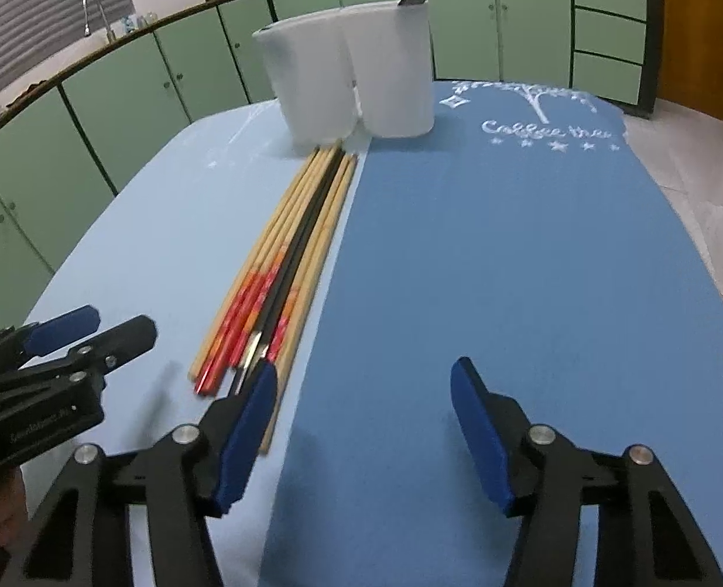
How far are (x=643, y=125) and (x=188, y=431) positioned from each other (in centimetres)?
198.7

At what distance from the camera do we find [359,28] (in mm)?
226

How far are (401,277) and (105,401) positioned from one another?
0.198m

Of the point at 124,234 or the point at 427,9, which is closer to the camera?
the point at 427,9

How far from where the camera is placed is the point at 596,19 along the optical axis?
0.991m

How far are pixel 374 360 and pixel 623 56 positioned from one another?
74.41 inches

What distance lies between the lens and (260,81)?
5.808 ft

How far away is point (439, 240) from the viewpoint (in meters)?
0.209

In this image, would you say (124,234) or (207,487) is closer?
(207,487)

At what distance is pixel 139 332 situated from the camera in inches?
6.05

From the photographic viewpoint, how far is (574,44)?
1158mm

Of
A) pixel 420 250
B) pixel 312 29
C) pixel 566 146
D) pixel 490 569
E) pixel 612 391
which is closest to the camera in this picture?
pixel 490 569

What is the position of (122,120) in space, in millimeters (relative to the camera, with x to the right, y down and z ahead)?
(-1004, -706, 1126)

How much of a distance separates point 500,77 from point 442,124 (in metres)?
1.633

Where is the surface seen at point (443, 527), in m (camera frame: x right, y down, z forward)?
(0.030, 0.089, 0.112)

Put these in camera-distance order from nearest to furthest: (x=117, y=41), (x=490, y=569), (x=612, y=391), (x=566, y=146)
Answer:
1. (x=490, y=569)
2. (x=612, y=391)
3. (x=566, y=146)
4. (x=117, y=41)

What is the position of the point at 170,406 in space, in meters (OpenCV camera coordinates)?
(-0.102, 0.062, 0.167)

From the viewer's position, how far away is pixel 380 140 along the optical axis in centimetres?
30.5

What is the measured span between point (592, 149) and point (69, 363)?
1.251 feet

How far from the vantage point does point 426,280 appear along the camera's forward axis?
7.53 inches

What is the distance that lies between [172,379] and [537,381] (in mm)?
187

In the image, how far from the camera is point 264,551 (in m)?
0.114

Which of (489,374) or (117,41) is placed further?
(117,41)
